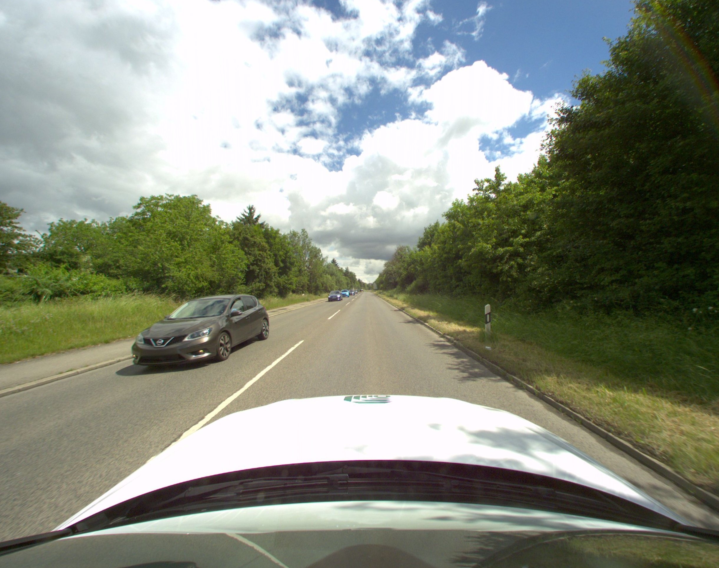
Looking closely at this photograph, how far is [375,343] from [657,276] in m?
6.98

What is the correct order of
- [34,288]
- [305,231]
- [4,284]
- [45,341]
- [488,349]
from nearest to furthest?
1. [488,349]
2. [45,341]
3. [4,284]
4. [34,288]
5. [305,231]

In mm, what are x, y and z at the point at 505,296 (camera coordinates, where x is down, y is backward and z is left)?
(615, -13763, -7114)

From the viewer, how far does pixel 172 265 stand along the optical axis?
19405mm

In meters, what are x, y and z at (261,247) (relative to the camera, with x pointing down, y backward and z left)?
(-4.01, -32.44, 11.05)

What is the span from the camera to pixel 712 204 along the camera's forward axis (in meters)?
5.53

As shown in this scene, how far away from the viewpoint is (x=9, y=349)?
8475 millimetres

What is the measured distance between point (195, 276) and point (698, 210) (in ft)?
76.2

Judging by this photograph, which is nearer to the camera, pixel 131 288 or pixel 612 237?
pixel 612 237

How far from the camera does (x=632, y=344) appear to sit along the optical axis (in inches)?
220

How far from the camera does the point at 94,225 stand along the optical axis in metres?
43.6

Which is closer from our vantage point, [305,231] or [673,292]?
[673,292]

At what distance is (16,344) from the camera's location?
8.73 metres

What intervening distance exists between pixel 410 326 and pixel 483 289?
6305 millimetres

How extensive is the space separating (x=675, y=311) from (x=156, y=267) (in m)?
25.5

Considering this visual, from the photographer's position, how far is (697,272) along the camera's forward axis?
642cm

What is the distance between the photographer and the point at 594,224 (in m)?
8.10

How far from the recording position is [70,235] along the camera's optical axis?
37.4m

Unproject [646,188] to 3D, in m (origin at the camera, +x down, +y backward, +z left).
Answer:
(-2.17, -6.56, -6.67)

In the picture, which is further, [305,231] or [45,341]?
[305,231]

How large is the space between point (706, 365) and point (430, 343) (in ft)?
15.9

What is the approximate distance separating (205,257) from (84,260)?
1766 cm

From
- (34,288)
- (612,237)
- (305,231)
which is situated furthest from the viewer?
(305,231)
